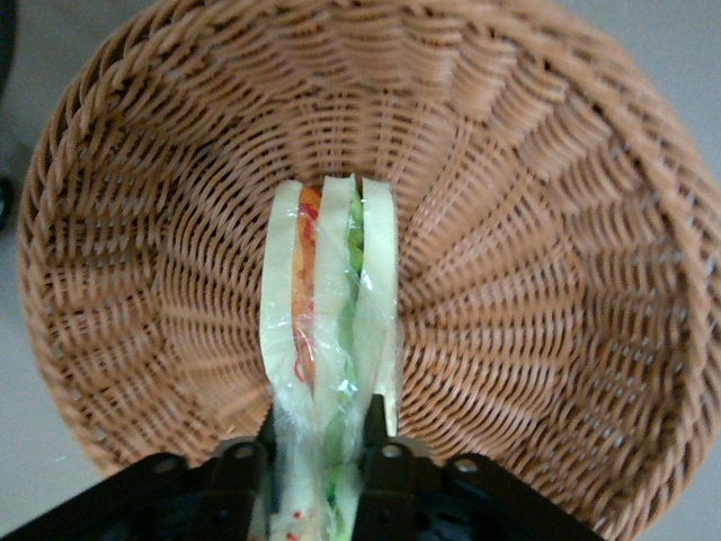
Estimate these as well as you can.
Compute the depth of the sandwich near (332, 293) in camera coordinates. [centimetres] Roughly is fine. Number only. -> 15
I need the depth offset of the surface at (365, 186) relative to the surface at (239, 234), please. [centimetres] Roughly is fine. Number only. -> -4
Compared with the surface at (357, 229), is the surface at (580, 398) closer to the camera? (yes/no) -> no
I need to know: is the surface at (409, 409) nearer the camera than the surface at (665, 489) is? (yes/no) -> no
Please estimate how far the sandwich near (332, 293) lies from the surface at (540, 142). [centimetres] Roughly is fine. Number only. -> 10
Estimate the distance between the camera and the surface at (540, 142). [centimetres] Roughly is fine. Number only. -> 17
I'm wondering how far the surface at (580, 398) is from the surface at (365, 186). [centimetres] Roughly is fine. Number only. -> 14
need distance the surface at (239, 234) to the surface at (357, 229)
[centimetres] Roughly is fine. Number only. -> 8
